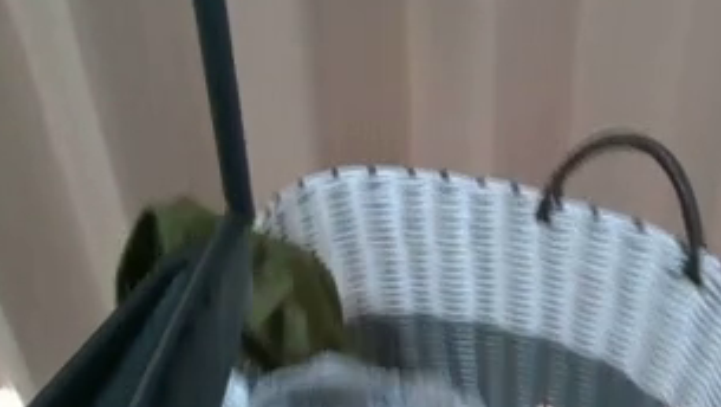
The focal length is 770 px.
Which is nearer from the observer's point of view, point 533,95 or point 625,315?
point 625,315

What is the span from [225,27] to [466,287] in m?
0.299

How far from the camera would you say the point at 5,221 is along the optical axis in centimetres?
86.7

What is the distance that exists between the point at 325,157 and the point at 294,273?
13.52 inches

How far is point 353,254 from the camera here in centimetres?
69.7

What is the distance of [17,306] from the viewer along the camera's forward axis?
932 mm

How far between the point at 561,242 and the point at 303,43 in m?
0.322

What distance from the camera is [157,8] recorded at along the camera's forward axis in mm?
752

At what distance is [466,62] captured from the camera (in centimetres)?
76.6

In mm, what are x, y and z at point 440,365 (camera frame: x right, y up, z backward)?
(77, -156, -725)

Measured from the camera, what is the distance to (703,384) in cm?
50.0

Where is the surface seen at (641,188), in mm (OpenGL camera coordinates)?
(316, 18, -836)

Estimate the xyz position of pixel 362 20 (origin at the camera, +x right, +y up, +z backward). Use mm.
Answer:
(5, 169, -747)

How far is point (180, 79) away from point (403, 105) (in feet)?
0.703

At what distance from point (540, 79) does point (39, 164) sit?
507 mm

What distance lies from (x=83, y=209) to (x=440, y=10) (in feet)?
1.410

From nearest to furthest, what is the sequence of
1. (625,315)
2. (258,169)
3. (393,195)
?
(625,315)
(393,195)
(258,169)

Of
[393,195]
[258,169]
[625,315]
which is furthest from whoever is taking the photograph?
[258,169]

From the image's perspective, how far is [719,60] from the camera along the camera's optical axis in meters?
0.762

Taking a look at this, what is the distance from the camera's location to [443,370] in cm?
72.4

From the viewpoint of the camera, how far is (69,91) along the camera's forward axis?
31.44 inches

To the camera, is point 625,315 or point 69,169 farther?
point 69,169
